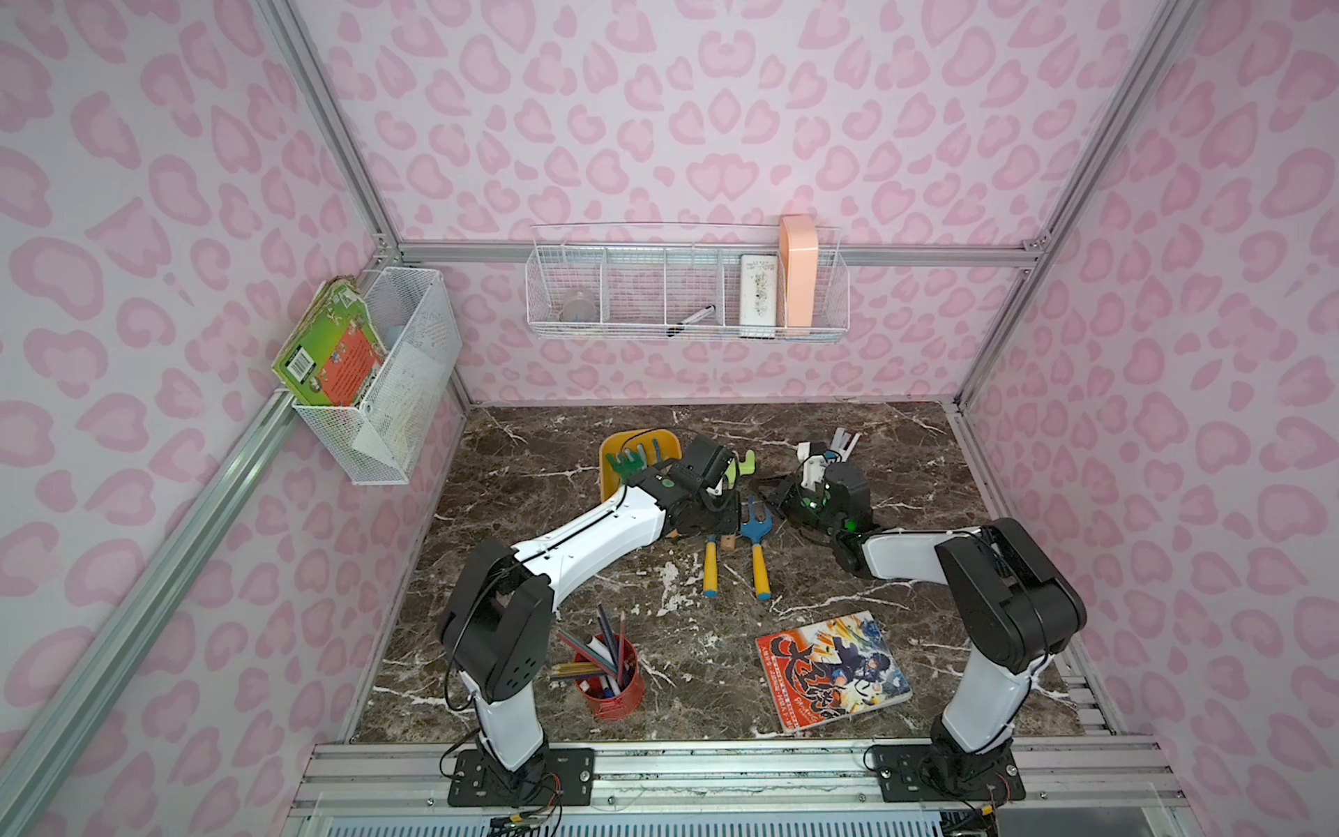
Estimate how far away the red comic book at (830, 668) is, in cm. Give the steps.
Opposite edges: (767, 686), (894, 649)
Real size: about 22.0 cm
Apparent size = sqrt((894 - 767)^2 + (686 - 649)^2) = 132 px
Focal length: about 520 px
Distance = focal length * real size / apparent size = 520 * 22.0 / 132 = 86.7 cm
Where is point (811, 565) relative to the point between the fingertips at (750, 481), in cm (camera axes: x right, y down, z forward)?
11.6, 15.7, 2.9
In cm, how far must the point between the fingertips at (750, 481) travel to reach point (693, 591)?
22.2
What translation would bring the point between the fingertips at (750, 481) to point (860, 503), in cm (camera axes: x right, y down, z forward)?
13.6, 1.8, -18.5
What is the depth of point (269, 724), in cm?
70.6
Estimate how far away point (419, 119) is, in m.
0.815
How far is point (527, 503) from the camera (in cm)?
106.5
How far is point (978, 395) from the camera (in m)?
1.231
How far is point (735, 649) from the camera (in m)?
0.868
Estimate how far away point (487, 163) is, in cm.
87.0
